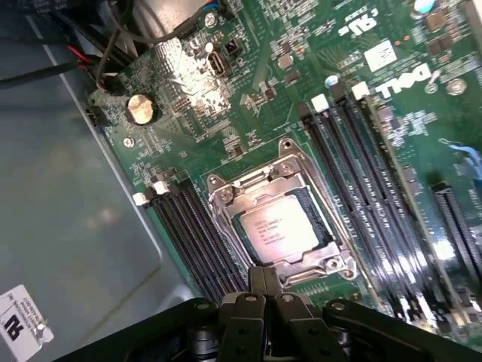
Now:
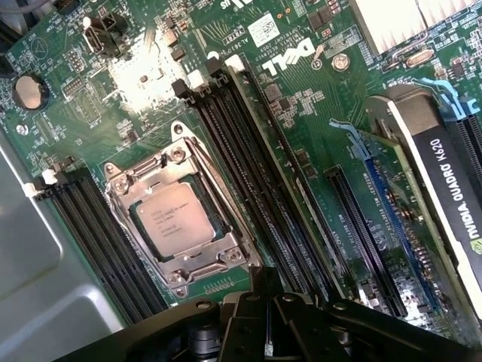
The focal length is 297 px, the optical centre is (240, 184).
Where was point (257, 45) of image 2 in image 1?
[372, 70]
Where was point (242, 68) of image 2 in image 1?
[367, 94]
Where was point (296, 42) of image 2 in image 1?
[412, 67]
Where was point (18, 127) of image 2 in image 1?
[125, 140]
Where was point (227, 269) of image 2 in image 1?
[325, 275]
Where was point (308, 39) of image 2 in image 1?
[425, 65]
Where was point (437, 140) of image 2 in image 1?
out of view
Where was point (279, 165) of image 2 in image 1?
[388, 181]
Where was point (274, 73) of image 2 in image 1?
[387, 96]
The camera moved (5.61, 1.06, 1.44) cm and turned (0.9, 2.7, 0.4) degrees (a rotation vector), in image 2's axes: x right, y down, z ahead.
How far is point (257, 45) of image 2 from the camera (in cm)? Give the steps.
In image 1: (372, 70)
Lens distortion: small
Without the rotation = (372, 70) rotated by (-0.9, -2.7, -0.4) degrees = (354, 77)
Disparity in x = 354 - 257 = 97 px
Pixels from centre = 354 - 240 = 114 px
Depth = (focal length * move right - pixels from centre * move ahead) / disparity = (297 * 5.61 - 114 * 1.44) / 97 = (1666.17 - 164.16) / 97 = 1502.01 / 97 = 15.5 cm
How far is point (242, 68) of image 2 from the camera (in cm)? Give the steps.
In image 1: (367, 94)
Lens distortion: small
Without the rotation = (367, 94) rotated by (-0.9, -2.7, -0.4) degrees = (350, 100)
Disparity in x = 350 - 242 = 108 px
Pixels from centre = 350 - 240 = 110 px
Depth = (focal length * move right - pixels from centre * move ahead) / disparity = (297 * 5.61 - 110 * 1.44) / 108 = (1666.17 - 158.4) / 108 = 1507.77 / 108 = 14.0 cm
